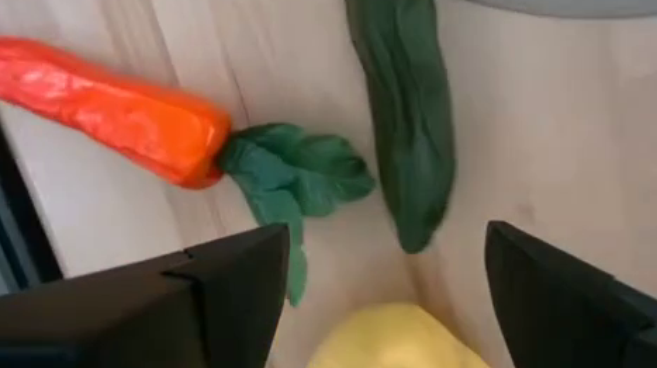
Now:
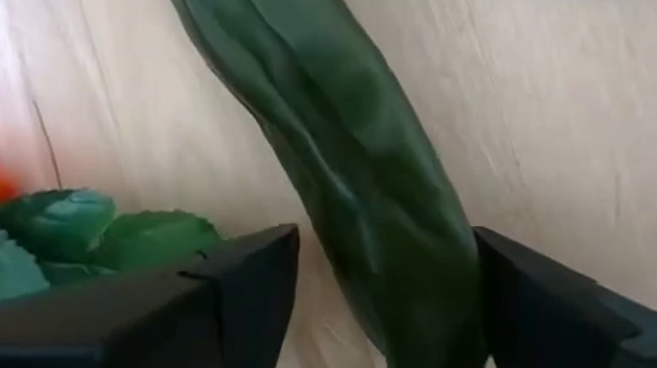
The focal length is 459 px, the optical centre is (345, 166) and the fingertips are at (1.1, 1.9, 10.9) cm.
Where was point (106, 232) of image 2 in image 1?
[293, 145]
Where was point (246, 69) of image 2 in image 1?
[386, 64]
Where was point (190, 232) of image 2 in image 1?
[336, 145]
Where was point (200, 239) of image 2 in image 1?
[341, 150]
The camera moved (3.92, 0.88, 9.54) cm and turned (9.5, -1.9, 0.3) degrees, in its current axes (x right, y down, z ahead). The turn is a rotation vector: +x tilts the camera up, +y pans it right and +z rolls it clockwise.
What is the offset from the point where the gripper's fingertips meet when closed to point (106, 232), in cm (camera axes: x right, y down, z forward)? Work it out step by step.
In image 1: (293, 145)
Lens distortion: small
Without the rotation = (293, 145) rotated by (-9.5, 1.9, -0.3) degrees = (308, 222)
Parallax in x = 308 - 106 = 202 px
Pixels from centre = 308 - 345 = -37 px
Depth = (focal length · move right - pixels from centre · move ahead) / parallax = (459 · 3.92 - (-37) · 9.54) / 202 = (1799.28 - (-352.98)) / 202 = 2152.26 / 202 = 10.7 cm
Right of the camera = (x - centre x) · depth / focal length = (106 - 345) · 10.7 / 459 = -5.6 cm
Down from the camera = (y - centre y) · depth / focal length = (232 - 166) · 10.7 / 459 = 1.5 cm
From the fingertips = (right, down, depth) - fingertips = (-5.6, 1.5, 10.7) - (1.1, 1.9, 10.9) = (-6.7, -0.4, -0.2) cm
Between the fingers? no
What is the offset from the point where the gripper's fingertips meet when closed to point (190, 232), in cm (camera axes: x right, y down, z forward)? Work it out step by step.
In image 1: (336, 145)
Lens distortion: small
Without the rotation = (336, 145) rotated by (-9.5, 1.9, -0.3) degrees = (351, 221)
Parallax in x = 351 - 190 = 161 px
Pixels from centre = 351 - 345 = 6 px
Depth = (focal length · move right - pixels from centre · move ahead) / parallax = (459 · 3.92 - 6 · 9.54) / 161 = (1799.28 - 57.24) / 161 = 1742.04 / 161 = 10.8 cm
Right of the camera = (x - centre x) · depth / focal length = (190 - 345) · 10.8 / 459 = -3.6 cm
Down from the camera = (y - centre y) · depth / focal length = (232 - 166) · 10.8 / 459 = 1.6 cm
From the fingertips = (right, down, depth) - fingertips = (-3.6, 1.6, 10.8) - (1.1, 1.9, 10.9) = (-4.7, -0.3, -0.1) cm
Between the fingers? maybe
